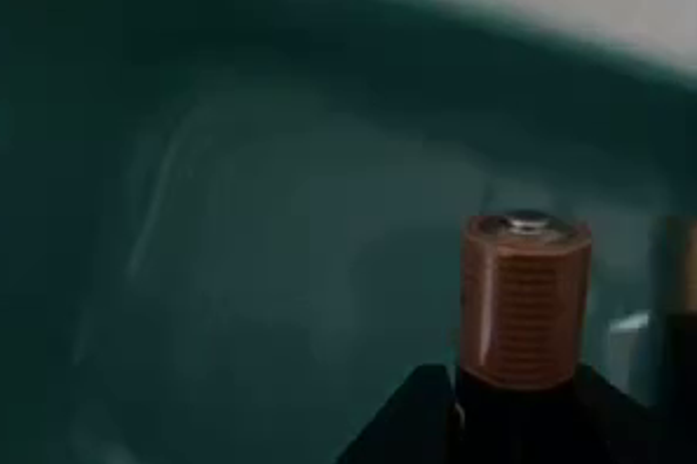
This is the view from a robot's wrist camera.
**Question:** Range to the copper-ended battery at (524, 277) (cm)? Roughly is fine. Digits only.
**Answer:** 9

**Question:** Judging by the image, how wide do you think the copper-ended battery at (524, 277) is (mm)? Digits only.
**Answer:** 14

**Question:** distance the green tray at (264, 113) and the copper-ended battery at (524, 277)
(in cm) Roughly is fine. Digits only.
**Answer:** 7

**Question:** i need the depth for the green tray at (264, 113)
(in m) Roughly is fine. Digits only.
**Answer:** 0.14

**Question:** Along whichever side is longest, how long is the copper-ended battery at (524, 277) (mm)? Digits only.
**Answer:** 21

